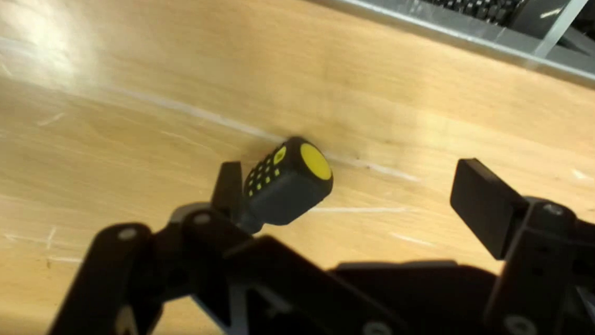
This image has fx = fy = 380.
I wonder if the screwdriver @ [289, 184] is further away from the camera than the counter @ [113, 147]. Answer yes or no.
Answer:
no
Report the depth value at the point at [552, 330]. Roughly is fine.
Answer:
69 millimetres
From this vantage point, how far off is the point at [394, 285]? Roughly is fine.
Answer:
89 millimetres
Is the point at [158, 121] in front of the point at [375, 321], as seen from the camera? Answer yes or no.
Answer:
no
checking depth order, the point at [72, 263] or the point at [397, 302] nearer the camera?
Answer:
the point at [397, 302]
How far is it from the counter @ [113, 147] over to the screwdriver @ [289, 184]? Roughly is fine.
Answer:
100 millimetres
In this picture, how far from the camera is the point at [560, 266]? Roughly is fine.
Answer:
85 millimetres
